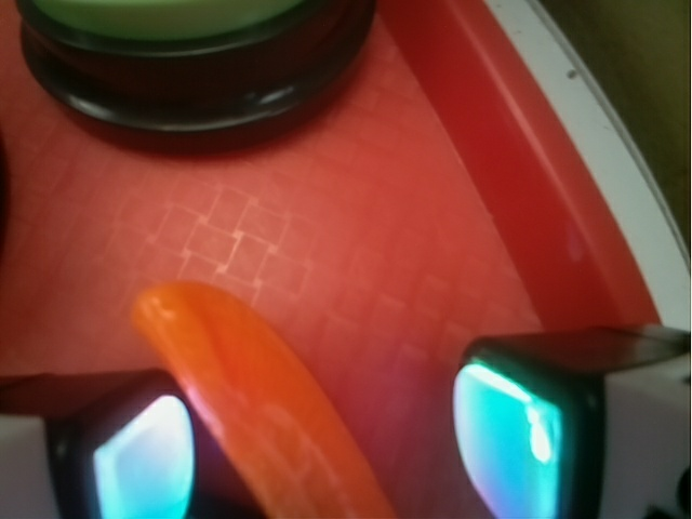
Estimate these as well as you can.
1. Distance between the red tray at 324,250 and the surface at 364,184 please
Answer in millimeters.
~19 millimeters
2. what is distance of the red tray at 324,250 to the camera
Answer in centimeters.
~8.0 centimeters
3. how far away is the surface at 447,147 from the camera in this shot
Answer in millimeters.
~90 millimeters
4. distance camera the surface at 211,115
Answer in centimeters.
~7.3 centimeters
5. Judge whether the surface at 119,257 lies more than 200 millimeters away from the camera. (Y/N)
N
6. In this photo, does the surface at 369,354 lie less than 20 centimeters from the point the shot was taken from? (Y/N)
Y
